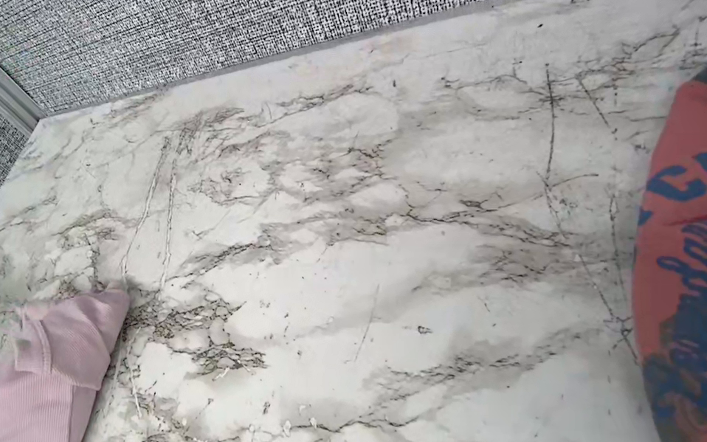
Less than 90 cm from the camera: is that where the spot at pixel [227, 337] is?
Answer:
Yep.
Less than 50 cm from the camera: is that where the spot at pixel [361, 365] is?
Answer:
Yep.
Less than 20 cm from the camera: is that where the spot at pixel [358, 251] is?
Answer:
Nope.
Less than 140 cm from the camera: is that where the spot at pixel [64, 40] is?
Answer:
Yep.
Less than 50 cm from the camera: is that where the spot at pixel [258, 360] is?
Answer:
Yep.
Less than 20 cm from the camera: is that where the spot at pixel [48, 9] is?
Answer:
Nope.
